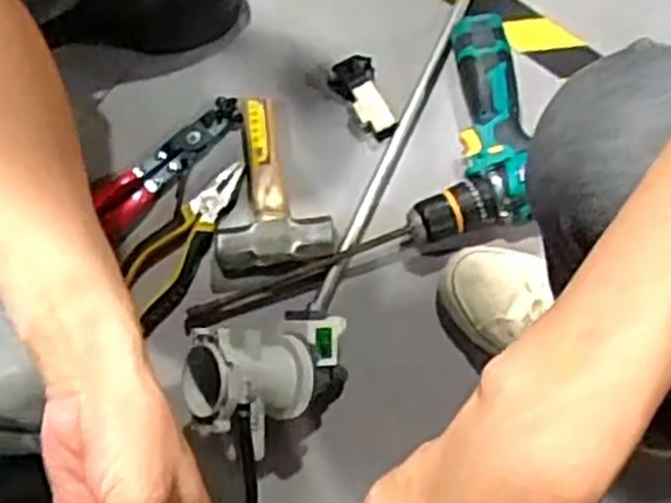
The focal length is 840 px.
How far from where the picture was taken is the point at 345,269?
80.8 centimetres

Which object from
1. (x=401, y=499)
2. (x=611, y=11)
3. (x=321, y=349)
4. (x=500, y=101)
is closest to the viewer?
(x=401, y=499)

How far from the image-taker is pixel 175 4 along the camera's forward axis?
838 mm

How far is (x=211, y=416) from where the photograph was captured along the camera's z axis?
2.206ft

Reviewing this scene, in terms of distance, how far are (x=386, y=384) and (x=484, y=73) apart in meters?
0.315

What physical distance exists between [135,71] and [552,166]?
55.3 centimetres

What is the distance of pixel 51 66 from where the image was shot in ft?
1.514

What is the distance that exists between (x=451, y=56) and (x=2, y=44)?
508 mm

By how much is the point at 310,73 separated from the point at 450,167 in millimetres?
172

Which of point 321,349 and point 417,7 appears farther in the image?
point 417,7

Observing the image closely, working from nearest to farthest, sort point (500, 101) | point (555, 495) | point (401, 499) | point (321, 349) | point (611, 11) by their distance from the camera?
point (555, 495), point (401, 499), point (321, 349), point (500, 101), point (611, 11)

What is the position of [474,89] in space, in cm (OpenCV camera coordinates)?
(13.3, -15.6, 82.4)

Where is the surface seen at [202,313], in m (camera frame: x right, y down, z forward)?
(-0.126, 0.059, 0.793)

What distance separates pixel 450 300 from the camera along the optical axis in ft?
2.553

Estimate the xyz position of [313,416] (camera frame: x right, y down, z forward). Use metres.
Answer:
(-0.020, 0.152, 0.775)

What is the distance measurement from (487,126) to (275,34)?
23.4 centimetres

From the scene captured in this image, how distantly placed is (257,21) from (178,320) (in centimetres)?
31.7

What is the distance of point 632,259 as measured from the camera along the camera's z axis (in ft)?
1.035

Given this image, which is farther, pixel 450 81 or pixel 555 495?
pixel 450 81

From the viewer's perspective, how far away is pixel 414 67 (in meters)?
0.863

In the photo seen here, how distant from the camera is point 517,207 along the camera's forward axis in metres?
0.795

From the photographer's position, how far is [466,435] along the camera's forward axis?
0.307 m

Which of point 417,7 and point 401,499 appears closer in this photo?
point 401,499
